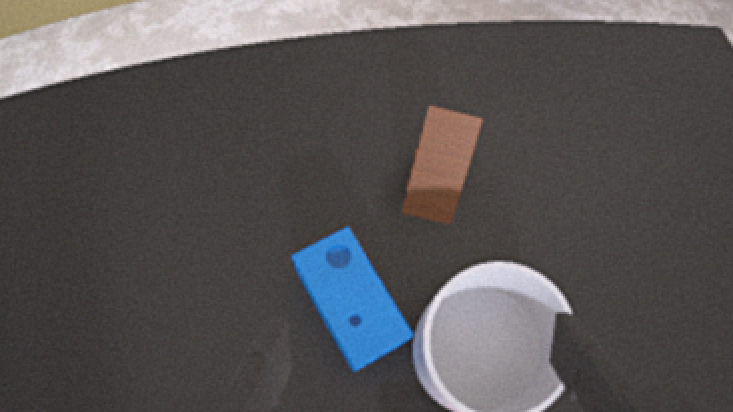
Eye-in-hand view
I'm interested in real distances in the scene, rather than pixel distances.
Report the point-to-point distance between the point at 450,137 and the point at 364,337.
15.7 cm

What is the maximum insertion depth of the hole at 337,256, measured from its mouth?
0.7 cm

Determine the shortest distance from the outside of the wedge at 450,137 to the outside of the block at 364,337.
5.2 cm

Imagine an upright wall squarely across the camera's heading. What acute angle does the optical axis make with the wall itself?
23°

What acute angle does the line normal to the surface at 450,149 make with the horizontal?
39°

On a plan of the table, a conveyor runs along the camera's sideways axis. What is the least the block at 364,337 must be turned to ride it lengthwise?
60°

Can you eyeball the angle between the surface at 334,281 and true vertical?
90°

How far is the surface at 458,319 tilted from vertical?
90°

